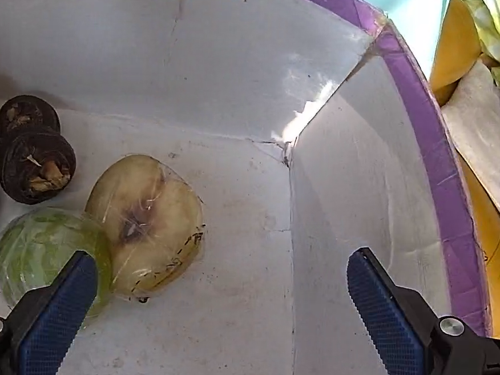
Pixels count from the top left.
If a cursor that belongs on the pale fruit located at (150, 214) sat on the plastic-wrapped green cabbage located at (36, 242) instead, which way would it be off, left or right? left
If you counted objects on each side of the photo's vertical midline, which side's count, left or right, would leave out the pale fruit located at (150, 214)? right
